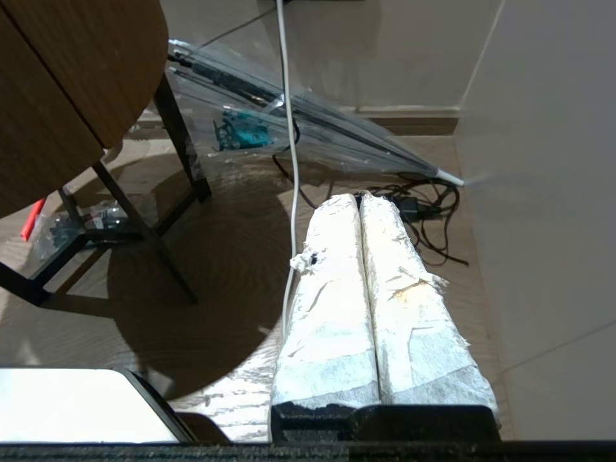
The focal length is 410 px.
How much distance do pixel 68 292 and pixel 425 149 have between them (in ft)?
2.57

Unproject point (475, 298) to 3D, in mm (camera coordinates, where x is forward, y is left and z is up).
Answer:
(703, -288, -116)

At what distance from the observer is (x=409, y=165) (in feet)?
2.65

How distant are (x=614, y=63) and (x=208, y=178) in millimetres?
800

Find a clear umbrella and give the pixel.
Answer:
[307,121]

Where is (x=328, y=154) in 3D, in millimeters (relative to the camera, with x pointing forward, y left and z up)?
(815, -39, 151)

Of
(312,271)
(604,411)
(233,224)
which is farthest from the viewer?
(233,224)

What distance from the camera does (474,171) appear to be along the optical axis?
741 mm

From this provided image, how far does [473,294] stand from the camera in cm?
70.7

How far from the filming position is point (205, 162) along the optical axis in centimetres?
79.3

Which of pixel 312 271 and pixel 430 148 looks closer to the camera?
pixel 312 271

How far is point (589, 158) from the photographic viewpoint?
16.17 inches

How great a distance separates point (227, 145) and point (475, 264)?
505 millimetres

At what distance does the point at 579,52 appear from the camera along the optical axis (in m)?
0.42

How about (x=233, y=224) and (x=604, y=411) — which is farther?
(x=233, y=224)

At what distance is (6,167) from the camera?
1.057 ft

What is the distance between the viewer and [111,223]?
83.8 cm

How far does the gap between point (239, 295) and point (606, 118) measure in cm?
65.8
